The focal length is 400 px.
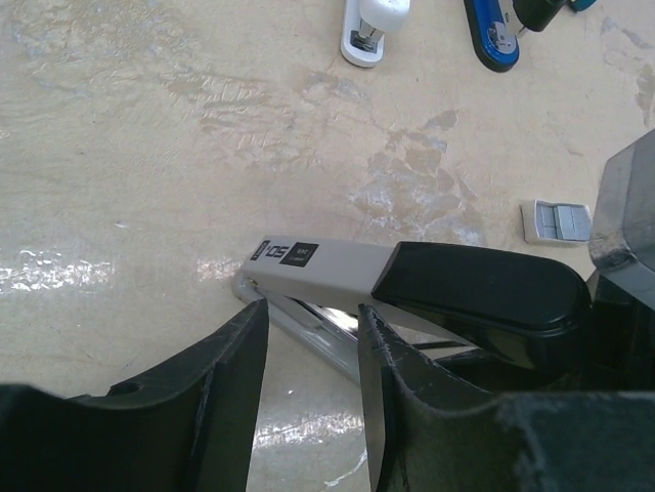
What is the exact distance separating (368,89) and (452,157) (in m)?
0.077

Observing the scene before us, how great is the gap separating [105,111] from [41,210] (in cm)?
6.2

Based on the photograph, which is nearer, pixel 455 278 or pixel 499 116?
pixel 455 278

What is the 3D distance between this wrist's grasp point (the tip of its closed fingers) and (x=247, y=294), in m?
0.078

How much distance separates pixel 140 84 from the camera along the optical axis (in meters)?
0.223

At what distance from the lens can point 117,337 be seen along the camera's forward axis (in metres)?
0.195

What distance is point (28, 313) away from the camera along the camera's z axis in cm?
18.5

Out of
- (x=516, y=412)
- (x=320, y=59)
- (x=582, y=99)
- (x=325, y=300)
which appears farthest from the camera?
(x=582, y=99)

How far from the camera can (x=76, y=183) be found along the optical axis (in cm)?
20.2

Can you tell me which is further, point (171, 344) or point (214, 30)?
point (214, 30)

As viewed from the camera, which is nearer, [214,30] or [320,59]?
[214,30]

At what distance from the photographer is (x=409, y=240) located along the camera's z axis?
264 millimetres

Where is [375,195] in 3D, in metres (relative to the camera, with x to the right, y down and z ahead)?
(0.027, -0.035, 0.261)

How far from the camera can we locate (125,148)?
0.213 metres

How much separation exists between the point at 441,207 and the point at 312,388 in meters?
0.148

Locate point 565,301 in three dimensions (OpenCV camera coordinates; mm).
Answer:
(63, 14, 108)

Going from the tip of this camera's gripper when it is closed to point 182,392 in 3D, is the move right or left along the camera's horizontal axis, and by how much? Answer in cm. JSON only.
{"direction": "left", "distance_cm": 1.9}

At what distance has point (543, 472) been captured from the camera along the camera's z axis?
30 mm

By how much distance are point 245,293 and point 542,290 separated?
150 mm

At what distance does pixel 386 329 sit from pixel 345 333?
114 mm

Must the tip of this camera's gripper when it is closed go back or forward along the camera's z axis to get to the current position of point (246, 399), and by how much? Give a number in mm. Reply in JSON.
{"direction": "back", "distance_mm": 40}

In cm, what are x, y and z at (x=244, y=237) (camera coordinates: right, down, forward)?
(-5.1, -0.7, 22.6)

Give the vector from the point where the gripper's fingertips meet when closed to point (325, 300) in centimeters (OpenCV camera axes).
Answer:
(0.5, -0.2, 2.3)

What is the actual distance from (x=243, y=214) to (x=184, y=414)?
174mm

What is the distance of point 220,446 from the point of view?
8.4 centimetres

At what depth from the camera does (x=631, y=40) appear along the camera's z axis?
39.7 cm

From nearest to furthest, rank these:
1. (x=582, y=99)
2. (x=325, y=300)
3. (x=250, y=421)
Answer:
(x=250, y=421), (x=325, y=300), (x=582, y=99)
